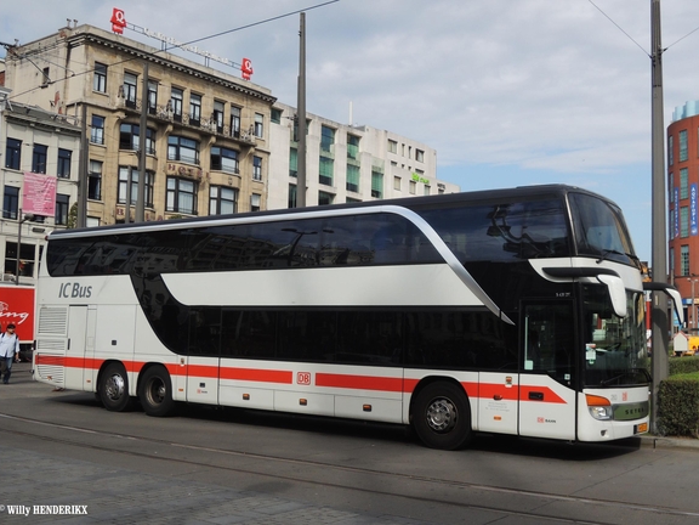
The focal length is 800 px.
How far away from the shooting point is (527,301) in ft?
41.9

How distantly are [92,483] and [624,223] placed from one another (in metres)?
9.51

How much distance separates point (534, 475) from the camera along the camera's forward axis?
11332mm

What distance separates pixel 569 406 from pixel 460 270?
111 inches

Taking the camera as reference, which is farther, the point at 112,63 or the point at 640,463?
the point at 112,63

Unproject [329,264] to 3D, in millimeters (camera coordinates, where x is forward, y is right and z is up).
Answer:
(15071, -375, -34)

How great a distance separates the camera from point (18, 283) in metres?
46.6

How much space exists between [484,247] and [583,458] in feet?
12.5

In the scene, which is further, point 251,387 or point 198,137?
point 198,137

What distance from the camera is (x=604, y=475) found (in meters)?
11.3

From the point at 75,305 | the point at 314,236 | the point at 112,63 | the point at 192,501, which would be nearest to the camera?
the point at 192,501

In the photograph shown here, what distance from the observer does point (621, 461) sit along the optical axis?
12.8m

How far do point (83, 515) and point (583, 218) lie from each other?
27.8ft

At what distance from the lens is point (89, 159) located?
167 feet

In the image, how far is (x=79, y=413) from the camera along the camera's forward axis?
18353 millimetres

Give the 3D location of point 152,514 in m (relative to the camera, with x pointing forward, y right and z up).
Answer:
(7.91, -1.94, -2.48)

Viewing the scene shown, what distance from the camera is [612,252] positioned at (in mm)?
13009

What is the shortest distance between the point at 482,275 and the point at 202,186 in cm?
4706

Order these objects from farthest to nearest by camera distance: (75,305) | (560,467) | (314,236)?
(75,305), (314,236), (560,467)

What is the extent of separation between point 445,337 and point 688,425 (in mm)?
4721

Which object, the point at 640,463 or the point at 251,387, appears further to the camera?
the point at 251,387

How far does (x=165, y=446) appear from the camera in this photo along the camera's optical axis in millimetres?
13286

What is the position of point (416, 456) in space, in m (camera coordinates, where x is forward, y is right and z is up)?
(12.98, 1.09, -3.13)
